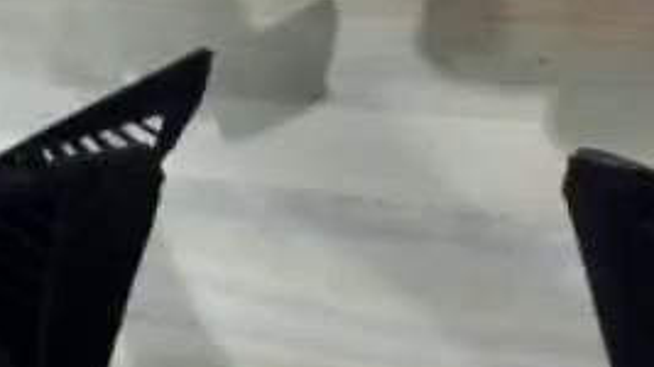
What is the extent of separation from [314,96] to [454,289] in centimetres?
11.9

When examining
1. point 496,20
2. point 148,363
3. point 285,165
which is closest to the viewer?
point 496,20

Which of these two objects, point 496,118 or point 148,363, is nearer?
point 496,118

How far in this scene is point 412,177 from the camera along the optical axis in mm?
441

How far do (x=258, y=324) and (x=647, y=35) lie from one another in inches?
10.22

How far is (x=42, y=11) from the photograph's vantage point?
0.493 meters

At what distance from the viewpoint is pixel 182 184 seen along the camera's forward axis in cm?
49.5

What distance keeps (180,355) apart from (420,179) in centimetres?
19.1

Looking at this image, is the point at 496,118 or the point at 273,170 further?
the point at 273,170

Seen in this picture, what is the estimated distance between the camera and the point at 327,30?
0.432 m

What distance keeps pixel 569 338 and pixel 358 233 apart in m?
0.115

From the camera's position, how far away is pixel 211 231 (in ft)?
1.632

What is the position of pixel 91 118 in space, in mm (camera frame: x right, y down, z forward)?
(-83, -23, 319)

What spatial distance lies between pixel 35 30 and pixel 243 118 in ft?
0.439

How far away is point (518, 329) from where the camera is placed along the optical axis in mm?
446

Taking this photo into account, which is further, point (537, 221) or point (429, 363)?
point (429, 363)

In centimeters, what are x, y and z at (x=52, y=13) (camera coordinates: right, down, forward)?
(-15.0, -9.4, 49.1)

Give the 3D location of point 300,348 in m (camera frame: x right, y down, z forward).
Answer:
(-0.014, 0.090, 0.500)

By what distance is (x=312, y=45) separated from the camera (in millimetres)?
437

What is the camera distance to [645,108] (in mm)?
387

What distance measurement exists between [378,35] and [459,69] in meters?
0.042

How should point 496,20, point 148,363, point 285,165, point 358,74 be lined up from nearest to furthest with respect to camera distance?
point 496,20 < point 358,74 < point 285,165 < point 148,363

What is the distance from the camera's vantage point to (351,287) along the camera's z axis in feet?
1.558
